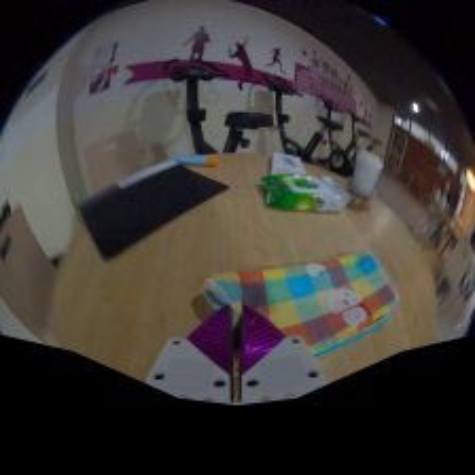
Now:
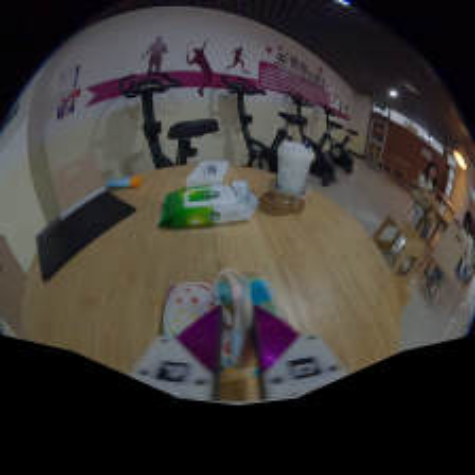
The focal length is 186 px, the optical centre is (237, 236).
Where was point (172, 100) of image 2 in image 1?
[213, 91]
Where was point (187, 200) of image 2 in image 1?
[293, 185]
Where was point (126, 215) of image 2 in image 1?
[218, 191]
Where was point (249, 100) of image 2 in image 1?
[286, 100]
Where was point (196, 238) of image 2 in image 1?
[308, 221]
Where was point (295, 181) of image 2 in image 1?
[369, 184]
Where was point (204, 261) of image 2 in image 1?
[325, 242]
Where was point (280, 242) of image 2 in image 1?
[368, 233]
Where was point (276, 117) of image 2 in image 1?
[307, 119]
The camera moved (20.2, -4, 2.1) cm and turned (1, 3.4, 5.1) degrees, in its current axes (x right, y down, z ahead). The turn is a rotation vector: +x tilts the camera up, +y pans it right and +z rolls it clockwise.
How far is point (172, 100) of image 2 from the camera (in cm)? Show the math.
In image 1: (213, 91)
Lens distortion: too large to triangulate
Estimated depth ≈ 147.4 cm
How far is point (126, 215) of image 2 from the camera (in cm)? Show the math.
In image 1: (218, 191)
Lens distortion: too large to triangulate
Estimated depth ≈ 40.0 cm
